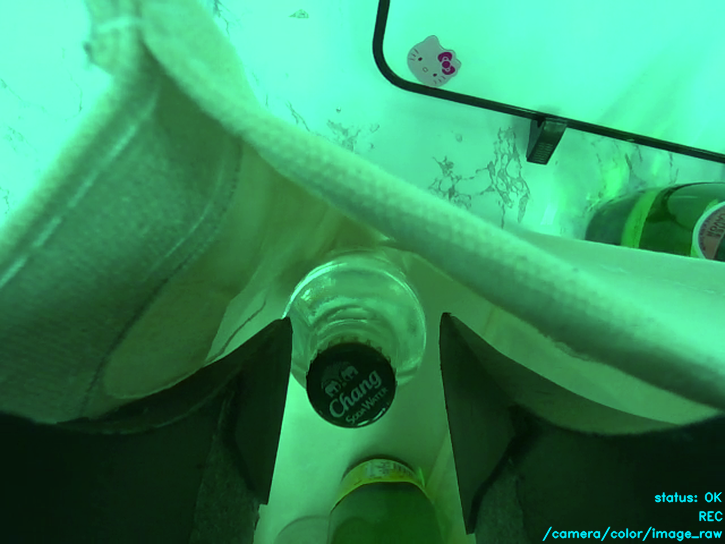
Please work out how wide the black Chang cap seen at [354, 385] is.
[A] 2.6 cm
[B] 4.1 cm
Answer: A
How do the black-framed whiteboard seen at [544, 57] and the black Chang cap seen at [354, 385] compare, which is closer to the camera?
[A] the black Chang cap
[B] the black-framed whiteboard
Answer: A
